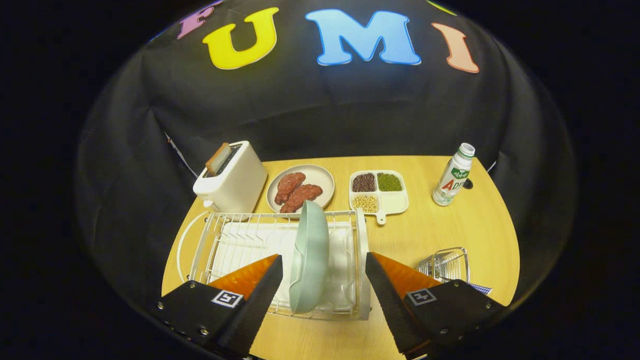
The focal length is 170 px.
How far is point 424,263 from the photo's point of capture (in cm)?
25.1

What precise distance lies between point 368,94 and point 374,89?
29mm

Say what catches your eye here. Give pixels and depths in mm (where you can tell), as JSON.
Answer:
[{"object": "white wire dish rack", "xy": [212, 240]}, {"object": "white bottle", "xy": [452, 174], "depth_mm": 302}, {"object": "pale green plate", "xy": [310, 255]}, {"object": "small wire basket", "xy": [448, 263]}, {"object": "white toaster", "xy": [233, 177], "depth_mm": 395}]

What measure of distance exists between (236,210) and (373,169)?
43.0cm

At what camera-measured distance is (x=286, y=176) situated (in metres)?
0.537

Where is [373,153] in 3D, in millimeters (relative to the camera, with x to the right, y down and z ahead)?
(219, -127, 682)

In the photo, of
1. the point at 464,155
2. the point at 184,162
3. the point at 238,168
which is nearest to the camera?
the point at 464,155

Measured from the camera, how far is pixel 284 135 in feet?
2.128

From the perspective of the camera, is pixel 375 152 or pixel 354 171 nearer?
pixel 354 171

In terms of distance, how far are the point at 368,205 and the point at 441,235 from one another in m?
0.209

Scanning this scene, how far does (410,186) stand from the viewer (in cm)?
45.6

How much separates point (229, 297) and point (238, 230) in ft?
1.313

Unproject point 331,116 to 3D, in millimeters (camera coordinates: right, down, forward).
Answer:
(38, -262, 579)

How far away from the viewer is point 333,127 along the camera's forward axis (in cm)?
61.3

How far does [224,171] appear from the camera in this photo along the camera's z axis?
0.380 metres

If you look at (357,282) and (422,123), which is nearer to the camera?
(357,282)

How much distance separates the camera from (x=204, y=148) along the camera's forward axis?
68.8cm

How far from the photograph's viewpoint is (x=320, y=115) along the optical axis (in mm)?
578
